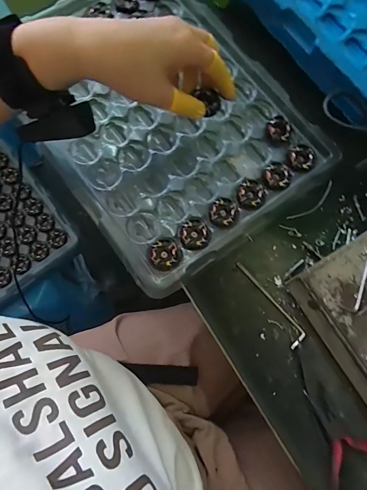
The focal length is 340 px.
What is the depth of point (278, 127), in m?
0.398
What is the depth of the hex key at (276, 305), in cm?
36.1
